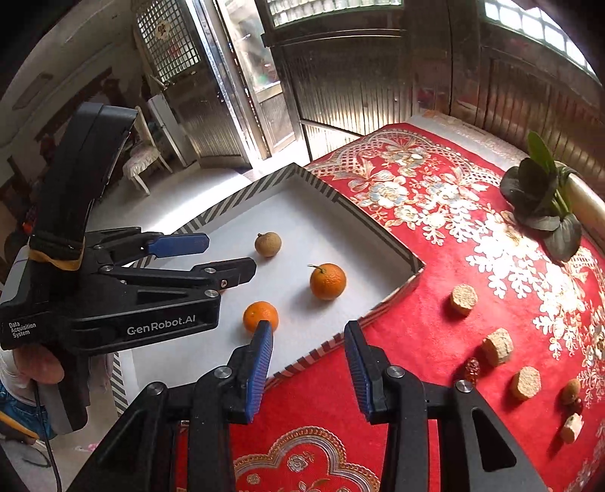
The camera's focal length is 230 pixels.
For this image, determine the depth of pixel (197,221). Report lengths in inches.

11.0

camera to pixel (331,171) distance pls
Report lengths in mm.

326

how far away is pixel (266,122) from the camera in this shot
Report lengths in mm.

1713

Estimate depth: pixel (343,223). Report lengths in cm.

25.7

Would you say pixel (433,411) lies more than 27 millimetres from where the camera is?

Yes.

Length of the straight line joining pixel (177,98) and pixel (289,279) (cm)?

228.2

